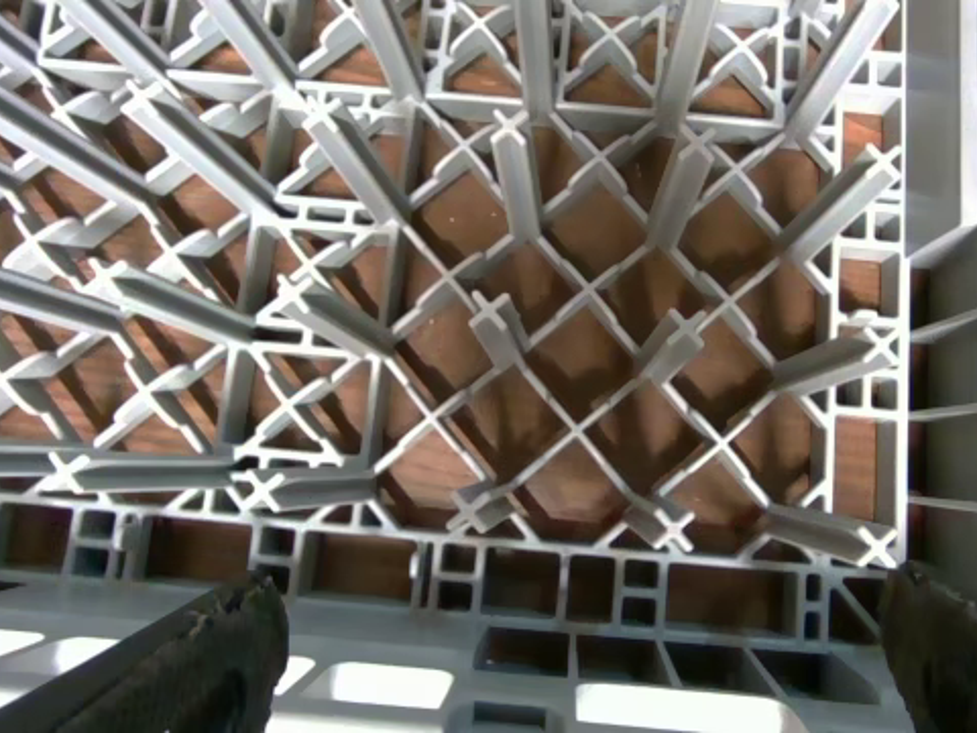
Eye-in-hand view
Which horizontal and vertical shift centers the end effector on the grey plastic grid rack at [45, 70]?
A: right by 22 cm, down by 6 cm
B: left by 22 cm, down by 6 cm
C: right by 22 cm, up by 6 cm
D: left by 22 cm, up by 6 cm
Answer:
D
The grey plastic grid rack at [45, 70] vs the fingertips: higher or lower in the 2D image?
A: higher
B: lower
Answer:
A
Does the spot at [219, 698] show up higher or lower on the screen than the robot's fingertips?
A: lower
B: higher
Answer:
A
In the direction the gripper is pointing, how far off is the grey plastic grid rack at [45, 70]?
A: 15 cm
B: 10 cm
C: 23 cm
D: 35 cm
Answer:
C
